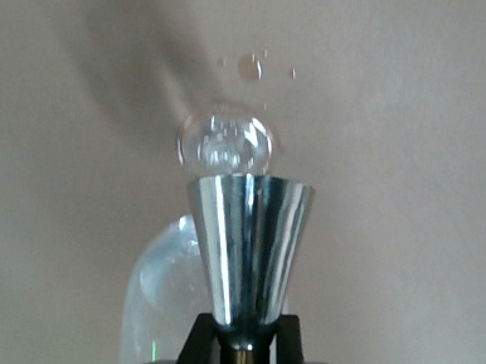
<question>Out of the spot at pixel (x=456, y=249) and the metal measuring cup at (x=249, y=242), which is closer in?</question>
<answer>the metal measuring cup at (x=249, y=242)</answer>
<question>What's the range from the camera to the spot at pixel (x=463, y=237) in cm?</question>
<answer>39cm</answer>
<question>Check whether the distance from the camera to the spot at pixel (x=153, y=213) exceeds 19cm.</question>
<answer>yes</answer>
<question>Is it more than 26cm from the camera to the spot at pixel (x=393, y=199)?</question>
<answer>yes</answer>
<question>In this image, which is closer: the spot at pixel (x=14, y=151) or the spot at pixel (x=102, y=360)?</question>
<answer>the spot at pixel (x=14, y=151)</answer>
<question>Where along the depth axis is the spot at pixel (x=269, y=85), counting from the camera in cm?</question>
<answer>32cm</answer>
